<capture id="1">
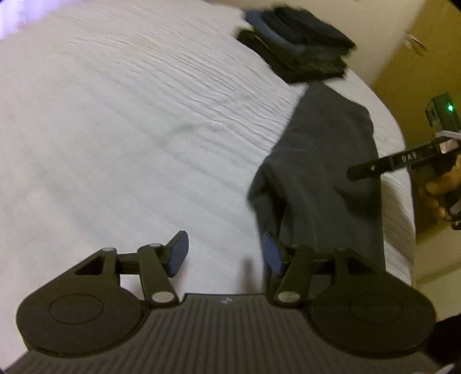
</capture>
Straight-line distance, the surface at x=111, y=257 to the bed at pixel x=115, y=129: 9 inches.
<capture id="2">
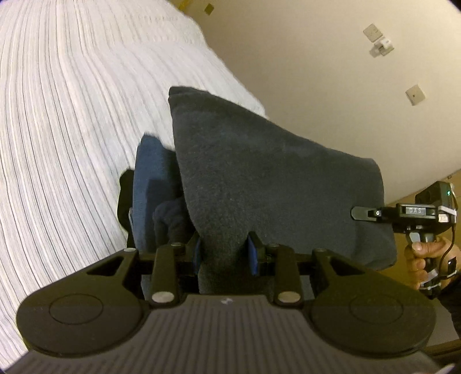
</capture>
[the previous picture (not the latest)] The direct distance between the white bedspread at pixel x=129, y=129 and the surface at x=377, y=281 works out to 12 inches.
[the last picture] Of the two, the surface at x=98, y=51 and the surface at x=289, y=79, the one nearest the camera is the surface at x=98, y=51.
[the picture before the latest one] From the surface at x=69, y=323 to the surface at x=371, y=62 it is 78 inches.
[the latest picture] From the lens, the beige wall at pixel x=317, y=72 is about 41 inches away.
